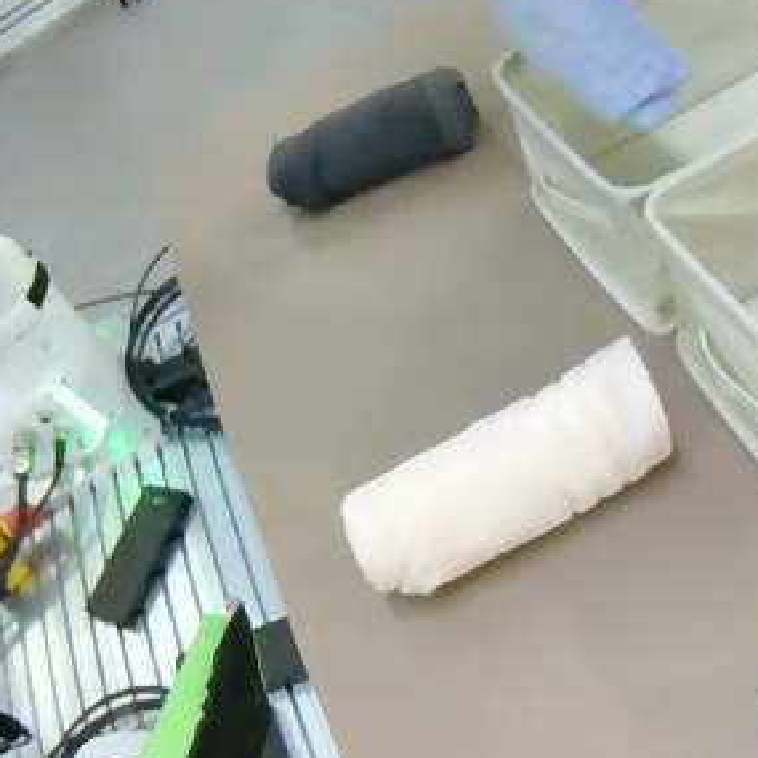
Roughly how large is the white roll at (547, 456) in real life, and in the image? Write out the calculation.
Real size: about 21.0 cm
Endpoints: (359, 564), (655, 395)
Size in pixels = sqrt((655 - 359)^2 + (564 - 395)^2) = 341 px
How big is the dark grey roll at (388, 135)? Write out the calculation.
Real size: about 20.8 cm
Endpoints: (268, 185), (473, 101)
Size in pixels = sqrt((473 - 268)^2 + (185 - 101)^2) = 222 px
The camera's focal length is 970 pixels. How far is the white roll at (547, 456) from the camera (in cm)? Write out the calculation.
Depth = focal length * real size / size in pixels = 970 * 21.0 / 341 = 59.7 cm
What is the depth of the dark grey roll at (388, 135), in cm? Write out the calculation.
Depth = focal length * real size / size in pixels = 970 * 20.8 / 222 = 90.9 cm
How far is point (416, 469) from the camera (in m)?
0.601
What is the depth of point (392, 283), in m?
0.828
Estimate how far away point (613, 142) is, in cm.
83.9
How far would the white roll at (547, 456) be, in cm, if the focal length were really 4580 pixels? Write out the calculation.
Depth = focal length * real size / size in pixels = 4580 * 21.0 / 341 = 282.1 cm
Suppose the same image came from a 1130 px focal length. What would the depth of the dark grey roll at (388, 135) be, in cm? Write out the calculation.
Depth = focal length * real size / size in pixels = 1130 * 20.8 / 222 = 105.9 cm
